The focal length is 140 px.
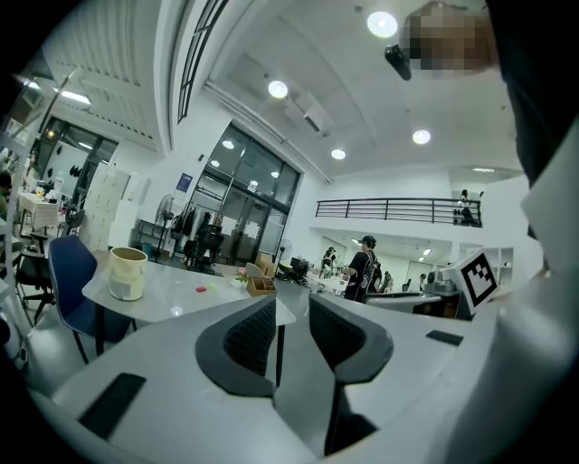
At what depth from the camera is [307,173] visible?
589.1 cm

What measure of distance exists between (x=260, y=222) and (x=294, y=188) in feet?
7.30

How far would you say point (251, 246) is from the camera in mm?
4770

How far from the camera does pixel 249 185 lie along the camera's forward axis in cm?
452.6

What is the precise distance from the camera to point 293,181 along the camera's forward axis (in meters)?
5.93

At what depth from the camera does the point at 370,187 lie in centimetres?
497.4

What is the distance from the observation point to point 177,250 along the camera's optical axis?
10.299ft

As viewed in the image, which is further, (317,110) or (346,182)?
(346,182)

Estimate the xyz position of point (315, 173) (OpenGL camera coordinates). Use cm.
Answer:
(103.0, 271.8, -626.3)

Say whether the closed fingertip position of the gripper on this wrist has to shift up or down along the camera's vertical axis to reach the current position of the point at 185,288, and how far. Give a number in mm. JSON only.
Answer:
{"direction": "down", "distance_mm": 308}

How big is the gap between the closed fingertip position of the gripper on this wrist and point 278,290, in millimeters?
3790

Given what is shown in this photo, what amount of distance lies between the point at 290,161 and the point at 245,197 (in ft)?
7.90

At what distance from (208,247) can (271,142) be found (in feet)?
13.68

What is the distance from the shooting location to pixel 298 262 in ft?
16.64

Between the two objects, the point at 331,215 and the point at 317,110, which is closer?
the point at 317,110

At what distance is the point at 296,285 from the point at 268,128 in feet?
18.22

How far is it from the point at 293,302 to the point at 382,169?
5975 mm

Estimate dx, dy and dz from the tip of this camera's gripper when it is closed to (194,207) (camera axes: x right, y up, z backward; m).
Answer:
(-2.568, 0.647, -2.959)

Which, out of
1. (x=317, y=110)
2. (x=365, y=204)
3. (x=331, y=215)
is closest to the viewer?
(x=317, y=110)

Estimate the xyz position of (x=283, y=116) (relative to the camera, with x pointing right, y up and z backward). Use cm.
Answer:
(-36.8, 407.5, -407.2)

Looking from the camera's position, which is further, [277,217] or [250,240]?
[277,217]

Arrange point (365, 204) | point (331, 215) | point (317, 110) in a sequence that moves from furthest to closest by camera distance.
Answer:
point (331, 215) → point (365, 204) → point (317, 110)

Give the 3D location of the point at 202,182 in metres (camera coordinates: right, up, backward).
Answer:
(-2.690, 1.392, -3.461)

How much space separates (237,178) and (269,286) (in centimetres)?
421.3

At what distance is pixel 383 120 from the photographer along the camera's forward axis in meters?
3.25

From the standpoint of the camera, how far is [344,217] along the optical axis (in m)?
5.32

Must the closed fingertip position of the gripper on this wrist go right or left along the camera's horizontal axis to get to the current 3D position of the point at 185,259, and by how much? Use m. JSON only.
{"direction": "left", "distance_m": 2.570}
